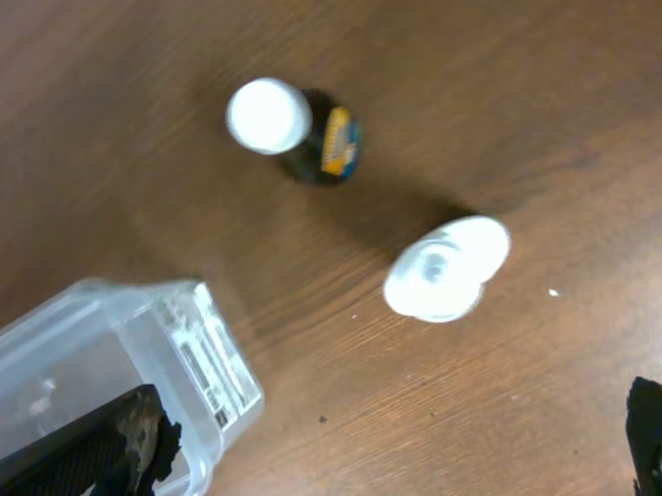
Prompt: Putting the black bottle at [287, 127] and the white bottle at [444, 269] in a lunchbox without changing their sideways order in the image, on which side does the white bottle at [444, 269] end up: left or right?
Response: right

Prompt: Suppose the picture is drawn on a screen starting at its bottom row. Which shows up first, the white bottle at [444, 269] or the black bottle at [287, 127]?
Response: the white bottle

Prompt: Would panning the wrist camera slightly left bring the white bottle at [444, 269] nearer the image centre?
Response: no

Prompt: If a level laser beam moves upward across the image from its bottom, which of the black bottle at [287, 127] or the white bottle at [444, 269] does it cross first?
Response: the white bottle

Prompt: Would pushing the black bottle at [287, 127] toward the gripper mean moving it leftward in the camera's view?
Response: no

